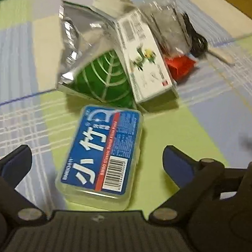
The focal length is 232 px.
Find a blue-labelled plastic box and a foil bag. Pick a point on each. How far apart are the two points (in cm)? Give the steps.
Blue-labelled plastic box: at (101, 156), depth ≈ 16.9 cm
Foil bag: at (90, 58), depth ≈ 22.5 cm
Offset in the image plane ≈ 8.2 cm
Depth offset = 22.5 − 16.9 = 5.6 cm
Total distance = √(offset in the image plane² + depth offset²) = √(8.2² + 5.6²) = 9.9 cm
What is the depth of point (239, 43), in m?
0.298
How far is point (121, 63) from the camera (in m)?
0.240
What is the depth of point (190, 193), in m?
0.070
